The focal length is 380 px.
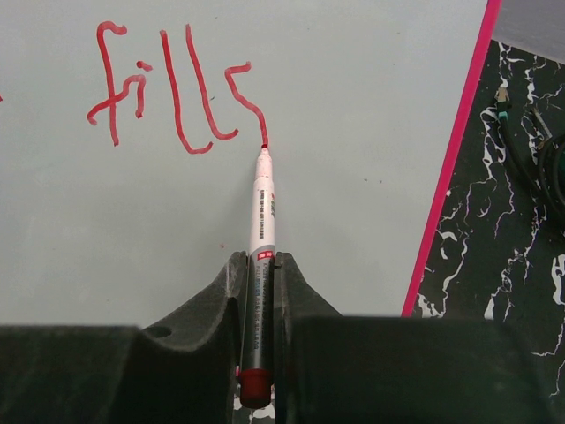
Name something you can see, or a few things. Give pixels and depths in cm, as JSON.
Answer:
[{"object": "slim white marker", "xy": [261, 208], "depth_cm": 16.0}]

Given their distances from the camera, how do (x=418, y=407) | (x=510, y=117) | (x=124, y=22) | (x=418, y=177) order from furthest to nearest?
(x=510, y=117) > (x=418, y=177) > (x=124, y=22) > (x=418, y=407)

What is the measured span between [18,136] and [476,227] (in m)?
0.375

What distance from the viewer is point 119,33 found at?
0.593 ft

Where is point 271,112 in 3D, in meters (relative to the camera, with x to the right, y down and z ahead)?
(-0.006, -0.051, 0.195)

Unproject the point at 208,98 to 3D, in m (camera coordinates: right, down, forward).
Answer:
(-0.037, -0.057, 0.193)

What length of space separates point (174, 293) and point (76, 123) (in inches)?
4.58

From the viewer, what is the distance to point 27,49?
184 millimetres

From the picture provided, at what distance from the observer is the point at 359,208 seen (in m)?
0.218

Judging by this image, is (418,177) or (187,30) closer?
(187,30)

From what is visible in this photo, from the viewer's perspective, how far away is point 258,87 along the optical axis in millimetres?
190

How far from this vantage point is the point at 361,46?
182 mm

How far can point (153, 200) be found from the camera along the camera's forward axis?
218 millimetres

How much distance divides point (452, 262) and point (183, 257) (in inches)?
9.84

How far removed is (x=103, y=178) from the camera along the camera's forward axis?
212mm

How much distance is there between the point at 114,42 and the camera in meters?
0.183

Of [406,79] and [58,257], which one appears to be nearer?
[406,79]

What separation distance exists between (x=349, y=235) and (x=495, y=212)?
0.234 m
